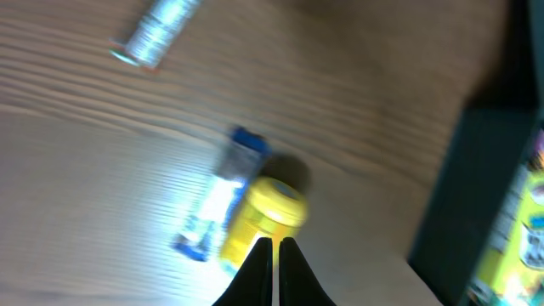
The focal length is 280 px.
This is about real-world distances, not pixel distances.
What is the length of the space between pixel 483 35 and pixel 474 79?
4.2cm

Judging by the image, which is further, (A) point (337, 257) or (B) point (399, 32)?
(A) point (337, 257)

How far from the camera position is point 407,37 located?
264 millimetres

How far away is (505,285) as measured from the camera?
0.225 m

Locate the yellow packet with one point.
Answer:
(271,215)

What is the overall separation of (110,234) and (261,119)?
0.199m

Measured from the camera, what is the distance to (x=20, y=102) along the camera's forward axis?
253 millimetres

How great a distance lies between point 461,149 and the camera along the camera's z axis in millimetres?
278

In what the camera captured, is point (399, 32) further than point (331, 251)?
No

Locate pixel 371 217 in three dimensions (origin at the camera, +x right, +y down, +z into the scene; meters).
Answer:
(0.106, 0.070, 0.303)

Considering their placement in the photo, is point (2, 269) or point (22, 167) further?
point (2, 269)

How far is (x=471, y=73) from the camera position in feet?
0.905

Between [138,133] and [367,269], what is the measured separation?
0.290 meters

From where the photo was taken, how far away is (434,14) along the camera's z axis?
26.1 centimetres

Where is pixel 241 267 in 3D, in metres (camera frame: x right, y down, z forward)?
(-0.008, 0.029, 0.071)

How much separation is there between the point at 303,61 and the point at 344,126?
0.248 ft

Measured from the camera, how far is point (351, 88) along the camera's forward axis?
27.1 centimetres

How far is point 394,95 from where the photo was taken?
0.904ft
